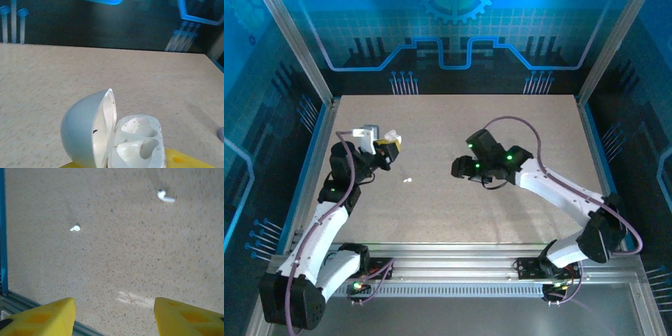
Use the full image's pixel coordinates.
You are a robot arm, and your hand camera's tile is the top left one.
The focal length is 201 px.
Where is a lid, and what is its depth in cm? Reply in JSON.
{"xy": [86, 131], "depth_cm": 6.2}
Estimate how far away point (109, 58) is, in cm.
61.3
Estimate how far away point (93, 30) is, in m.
0.58
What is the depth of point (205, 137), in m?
0.52
